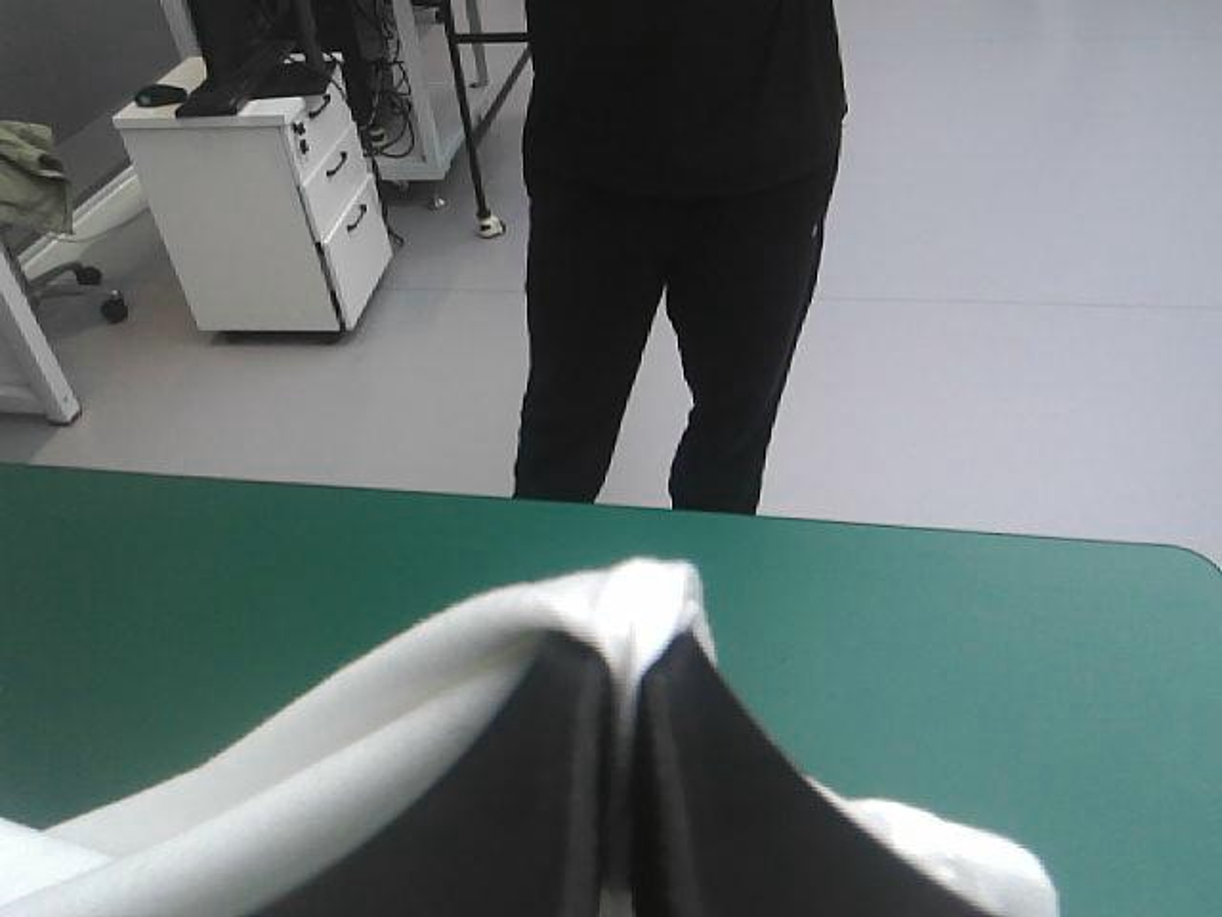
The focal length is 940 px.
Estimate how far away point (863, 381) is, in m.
2.058
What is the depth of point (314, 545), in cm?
77.6
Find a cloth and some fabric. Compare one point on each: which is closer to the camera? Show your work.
Cloth: at (35, 201), depth ≈ 236.5 cm
Fabric: at (663, 96), depth ≈ 98.7 cm
Comparison: 98.7 < 236.5
Closer: fabric
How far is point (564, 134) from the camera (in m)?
1.055
